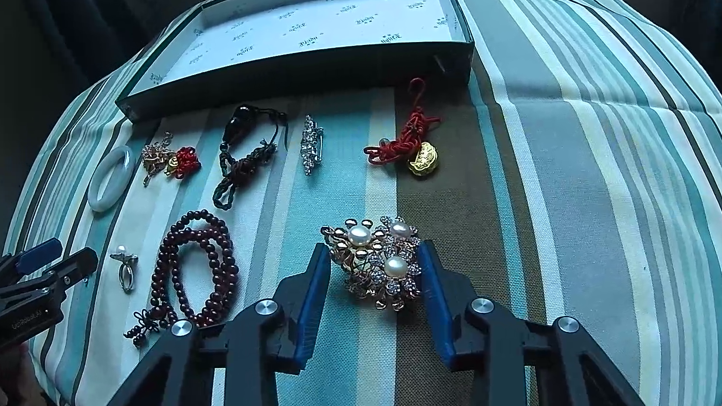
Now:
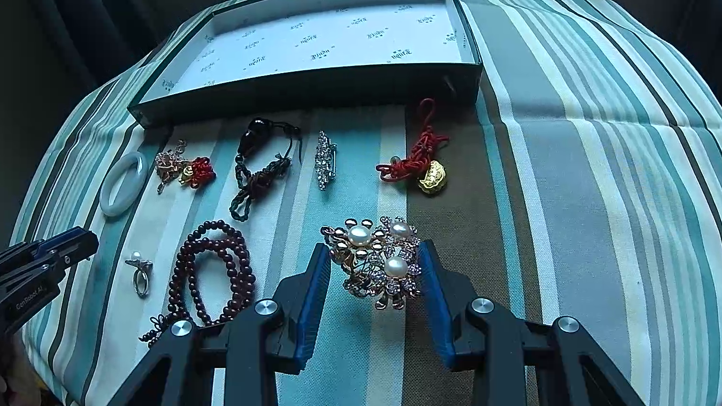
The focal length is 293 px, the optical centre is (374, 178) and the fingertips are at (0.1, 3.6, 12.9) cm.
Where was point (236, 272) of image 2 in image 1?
[219, 263]
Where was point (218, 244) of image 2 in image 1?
[200, 234]
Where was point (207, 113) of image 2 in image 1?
[195, 104]
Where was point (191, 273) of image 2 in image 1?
[174, 266]
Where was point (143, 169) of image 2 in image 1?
[131, 162]
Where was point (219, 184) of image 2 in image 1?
[204, 173]
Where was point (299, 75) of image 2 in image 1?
[286, 59]
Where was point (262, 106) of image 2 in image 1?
[249, 95]
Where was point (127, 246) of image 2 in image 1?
[113, 241]
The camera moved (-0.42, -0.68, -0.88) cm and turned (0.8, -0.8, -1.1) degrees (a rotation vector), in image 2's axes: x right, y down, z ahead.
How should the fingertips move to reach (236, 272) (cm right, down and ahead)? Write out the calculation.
Match in image 1: (219, 263)
Lens distortion: too large to triangulate
Depth ≈ 13.7 cm
Right of the camera ≈ -7.3 cm
Down from the camera ≈ 5.0 cm
From the fingertips = (right, down, depth) - fingertips = (-7.3, 5.0, 13.7) - (0.1, 3.6, 12.9) = (-7.4, 1.4, 0.8) cm
Is that point where the fingertips would close? no
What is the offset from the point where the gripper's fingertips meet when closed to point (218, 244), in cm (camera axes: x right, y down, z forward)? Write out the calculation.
Match in image 1: (200, 234)
Lens distortion: too large to triangulate
Depth ≈ 14.7 cm
Right of the camera ≈ -8.9 cm
Down from the camera ≈ 3.8 cm
From the fingertips = (right, down, depth) - fingertips = (-8.9, 3.8, 14.7) - (0.1, 3.6, 12.9) = (-9.0, 0.2, 1.8) cm
Is that point where the fingertips would close? no
